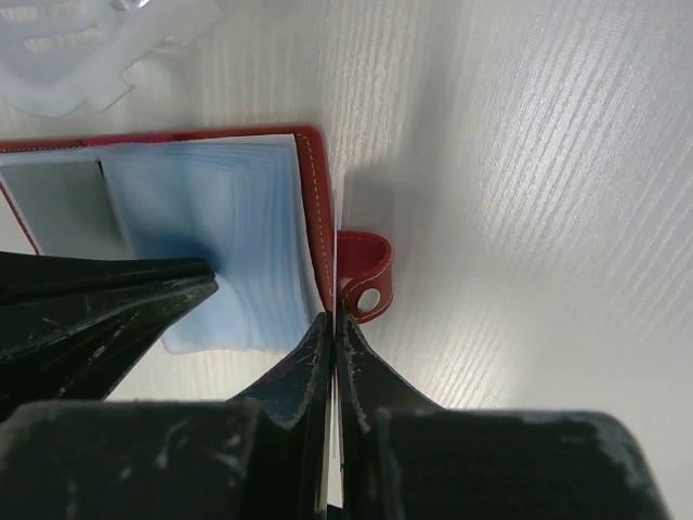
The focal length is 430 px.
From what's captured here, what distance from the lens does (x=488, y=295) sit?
0.167 meters

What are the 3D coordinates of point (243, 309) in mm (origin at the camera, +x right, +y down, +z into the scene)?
(-47, 21, 192)

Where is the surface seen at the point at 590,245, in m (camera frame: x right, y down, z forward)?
(0.085, -0.006, 0.147)

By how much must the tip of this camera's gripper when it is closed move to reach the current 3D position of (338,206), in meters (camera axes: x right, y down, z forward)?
(0.001, -0.042, 0.013)

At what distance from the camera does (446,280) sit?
0.551 ft

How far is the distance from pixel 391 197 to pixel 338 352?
7.1cm

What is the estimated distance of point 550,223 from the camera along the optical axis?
0.481 ft

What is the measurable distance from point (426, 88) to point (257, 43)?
0.189 feet

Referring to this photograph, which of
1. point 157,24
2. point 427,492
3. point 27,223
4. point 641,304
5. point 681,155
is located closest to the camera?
point 427,492

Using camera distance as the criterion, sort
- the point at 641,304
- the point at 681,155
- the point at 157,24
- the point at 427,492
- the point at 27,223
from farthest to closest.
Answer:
the point at 27,223 > the point at 641,304 > the point at 681,155 > the point at 157,24 > the point at 427,492

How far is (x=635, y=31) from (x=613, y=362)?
120 mm

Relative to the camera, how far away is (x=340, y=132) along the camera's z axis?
5.82 inches

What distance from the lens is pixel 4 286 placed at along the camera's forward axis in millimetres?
123

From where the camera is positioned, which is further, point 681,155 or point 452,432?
point 681,155

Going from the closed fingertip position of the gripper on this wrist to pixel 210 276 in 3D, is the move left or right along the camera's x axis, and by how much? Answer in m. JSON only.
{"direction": "left", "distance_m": 0.053}

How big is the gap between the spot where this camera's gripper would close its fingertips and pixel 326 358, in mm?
48

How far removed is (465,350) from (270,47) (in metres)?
0.140

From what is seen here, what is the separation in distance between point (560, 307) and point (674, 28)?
0.307 ft

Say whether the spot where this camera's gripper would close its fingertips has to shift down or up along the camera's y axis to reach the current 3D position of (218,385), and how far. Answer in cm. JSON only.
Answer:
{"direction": "down", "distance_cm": 4.8}

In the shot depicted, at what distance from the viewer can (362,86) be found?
0.454 feet

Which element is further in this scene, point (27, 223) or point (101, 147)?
point (27, 223)

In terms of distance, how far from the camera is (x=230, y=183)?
0.161 m

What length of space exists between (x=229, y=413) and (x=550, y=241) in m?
0.143

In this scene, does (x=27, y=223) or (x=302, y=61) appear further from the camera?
(x=27, y=223)

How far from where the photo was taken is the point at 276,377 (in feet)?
0.287

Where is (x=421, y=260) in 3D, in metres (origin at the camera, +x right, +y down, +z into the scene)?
(0.029, -0.001, 0.166)

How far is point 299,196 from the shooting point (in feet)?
0.518
